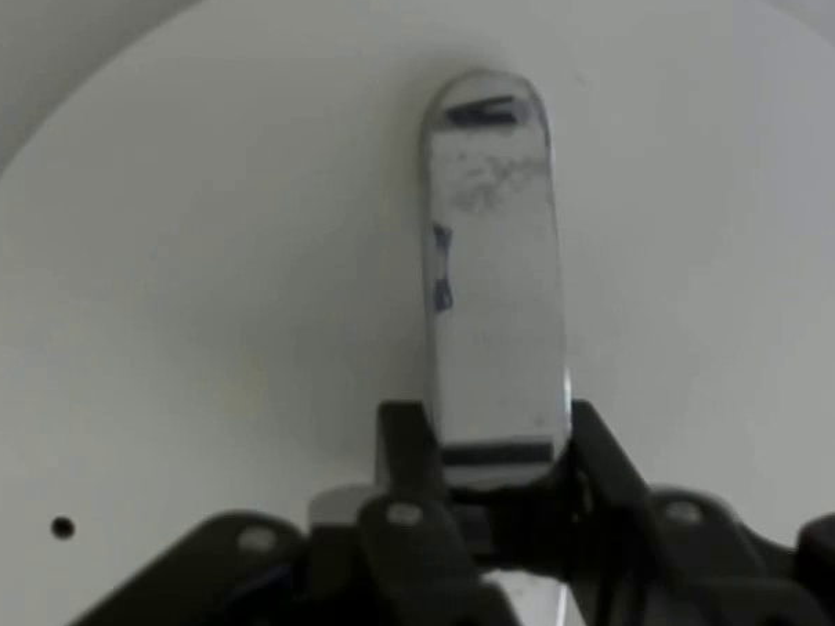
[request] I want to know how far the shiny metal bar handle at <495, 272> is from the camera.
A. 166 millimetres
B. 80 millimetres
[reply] A
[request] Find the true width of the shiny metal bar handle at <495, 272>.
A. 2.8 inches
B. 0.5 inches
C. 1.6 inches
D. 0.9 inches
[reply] D
